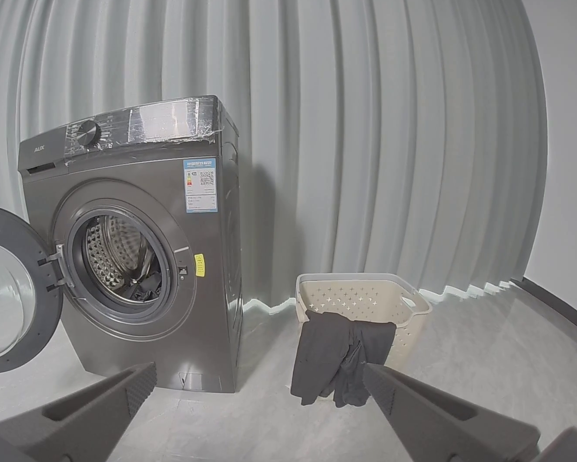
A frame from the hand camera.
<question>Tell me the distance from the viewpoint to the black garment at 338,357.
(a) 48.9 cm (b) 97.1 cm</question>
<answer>a</answer>
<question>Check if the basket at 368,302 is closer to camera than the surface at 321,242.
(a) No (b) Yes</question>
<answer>b</answer>
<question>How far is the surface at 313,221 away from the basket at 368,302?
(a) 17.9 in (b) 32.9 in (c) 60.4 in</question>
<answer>a</answer>
